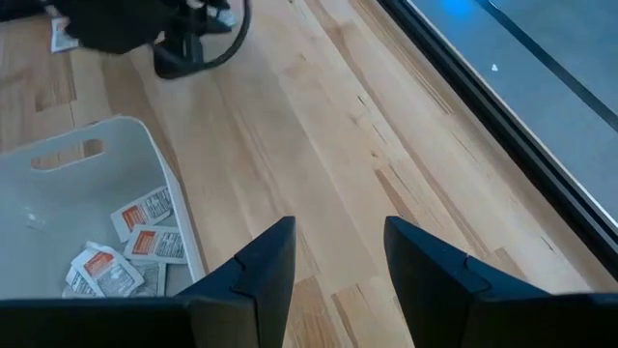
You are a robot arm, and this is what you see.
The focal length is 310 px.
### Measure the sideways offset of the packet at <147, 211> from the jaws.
About 168mm left, I think.

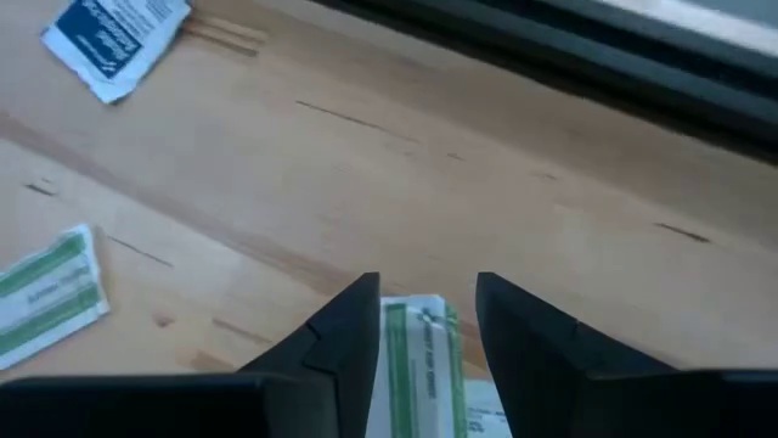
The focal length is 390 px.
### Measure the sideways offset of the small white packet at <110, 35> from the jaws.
About 123mm left, I think.

